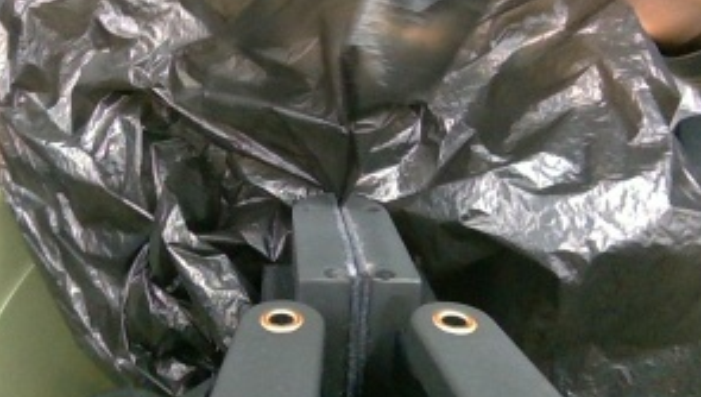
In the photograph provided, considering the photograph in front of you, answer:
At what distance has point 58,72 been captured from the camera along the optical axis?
0.119 m

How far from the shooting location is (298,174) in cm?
11.3

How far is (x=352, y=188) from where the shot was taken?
108 mm

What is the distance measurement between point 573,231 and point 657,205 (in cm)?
1.6

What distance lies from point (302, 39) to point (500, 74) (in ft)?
0.140

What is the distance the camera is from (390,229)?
94mm

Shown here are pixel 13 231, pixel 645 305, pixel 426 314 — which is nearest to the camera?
pixel 426 314

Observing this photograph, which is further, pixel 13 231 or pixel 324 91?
pixel 13 231

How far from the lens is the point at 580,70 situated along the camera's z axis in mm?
119

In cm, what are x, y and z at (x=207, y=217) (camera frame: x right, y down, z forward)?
(-3.4, 0.4, 11.8)

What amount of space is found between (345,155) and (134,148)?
1.99 inches

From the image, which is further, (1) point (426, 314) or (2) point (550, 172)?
(2) point (550, 172)

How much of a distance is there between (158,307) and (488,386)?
76 millimetres

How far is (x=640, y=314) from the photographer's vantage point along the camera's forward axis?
9.9 centimetres

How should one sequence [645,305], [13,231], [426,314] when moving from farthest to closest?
1. [13,231]
2. [645,305]
3. [426,314]

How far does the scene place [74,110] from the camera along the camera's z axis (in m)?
0.116

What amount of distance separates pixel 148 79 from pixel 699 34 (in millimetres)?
227

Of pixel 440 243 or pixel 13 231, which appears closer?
pixel 440 243

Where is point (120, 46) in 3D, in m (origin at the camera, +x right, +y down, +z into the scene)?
(-0.058, -0.038, 0.124)

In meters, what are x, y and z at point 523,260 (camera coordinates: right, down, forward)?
(0.030, 0.011, 0.095)

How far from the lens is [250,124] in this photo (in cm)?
11.3

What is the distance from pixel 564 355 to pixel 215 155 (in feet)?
0.273

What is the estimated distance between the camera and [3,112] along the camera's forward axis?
0.367 feet
